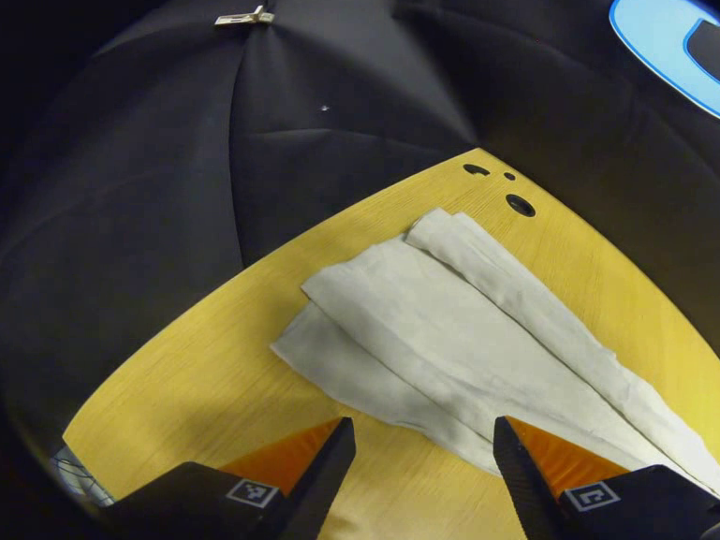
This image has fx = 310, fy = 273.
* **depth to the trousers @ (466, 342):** 20.4 centimeters
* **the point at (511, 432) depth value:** 10.0 centimeters
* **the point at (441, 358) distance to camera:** 19.0 centimeters
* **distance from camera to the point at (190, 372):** 14.8 centimeters
